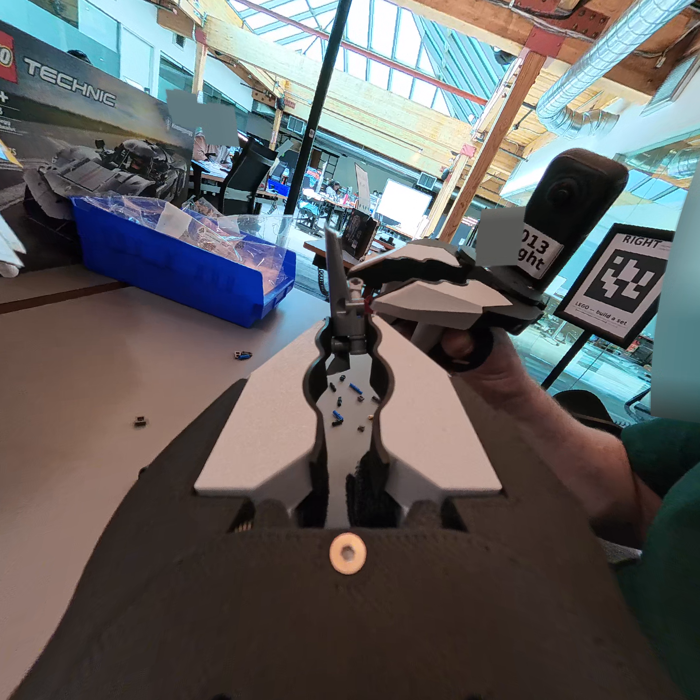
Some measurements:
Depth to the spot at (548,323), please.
4396 mm
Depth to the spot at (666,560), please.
215 mm
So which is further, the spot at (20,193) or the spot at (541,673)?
the spot at (20,193)
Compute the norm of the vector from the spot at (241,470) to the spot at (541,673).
59 mm
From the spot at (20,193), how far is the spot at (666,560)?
728 mm
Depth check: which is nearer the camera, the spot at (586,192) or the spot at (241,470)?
the spot at (241,470)
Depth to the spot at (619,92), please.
3057 mm
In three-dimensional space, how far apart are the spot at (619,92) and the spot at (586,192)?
4698 mm
